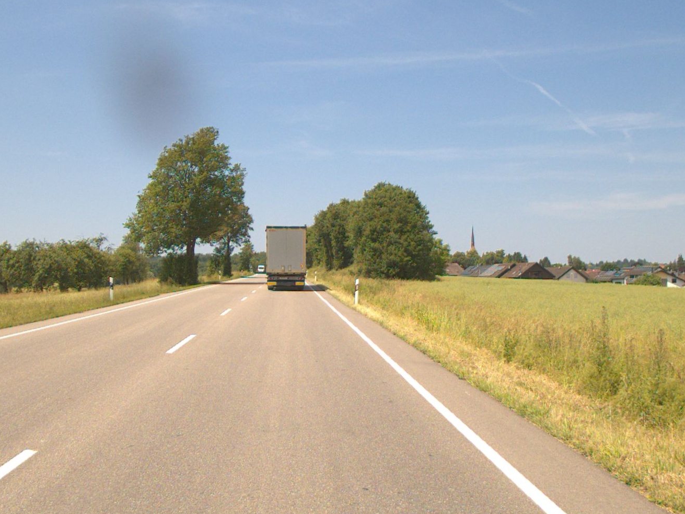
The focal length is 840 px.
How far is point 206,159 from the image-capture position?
7260 centimetres

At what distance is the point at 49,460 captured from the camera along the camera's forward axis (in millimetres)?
6568

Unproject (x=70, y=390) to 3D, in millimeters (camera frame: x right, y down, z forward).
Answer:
(-3345, 1568, 10250)

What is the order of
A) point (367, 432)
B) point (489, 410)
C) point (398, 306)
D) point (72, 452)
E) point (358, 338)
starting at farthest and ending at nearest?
point (398, 306) > point (358, 338) > point (489, 410) > point (367, 432) > point (72, 452)

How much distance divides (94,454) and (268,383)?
4528 millimetres

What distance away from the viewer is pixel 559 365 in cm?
1441

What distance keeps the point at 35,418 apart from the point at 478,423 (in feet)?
14.6

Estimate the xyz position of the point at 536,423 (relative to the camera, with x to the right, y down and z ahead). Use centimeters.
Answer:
(197, 161, 866)

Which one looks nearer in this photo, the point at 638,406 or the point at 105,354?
the point at 638,406

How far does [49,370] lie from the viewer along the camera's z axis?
12.1 meters

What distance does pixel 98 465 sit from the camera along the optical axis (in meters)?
6.43

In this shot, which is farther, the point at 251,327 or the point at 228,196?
the point at 228,196

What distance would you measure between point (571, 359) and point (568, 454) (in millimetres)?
7529

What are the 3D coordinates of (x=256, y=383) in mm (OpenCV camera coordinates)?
(-1144, 1595, 11177)

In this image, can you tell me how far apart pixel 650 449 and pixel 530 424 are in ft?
4.21

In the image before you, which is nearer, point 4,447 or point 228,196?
point 4,447

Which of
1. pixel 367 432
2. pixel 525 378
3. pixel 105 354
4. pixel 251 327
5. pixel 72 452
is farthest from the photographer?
pixel 251 327

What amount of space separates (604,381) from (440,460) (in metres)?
6.28

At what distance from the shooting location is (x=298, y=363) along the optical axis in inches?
539

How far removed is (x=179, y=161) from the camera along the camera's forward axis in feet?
239

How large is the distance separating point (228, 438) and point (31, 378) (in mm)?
5022

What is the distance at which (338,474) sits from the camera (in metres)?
6.25

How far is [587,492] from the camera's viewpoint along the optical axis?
5946 millimetres
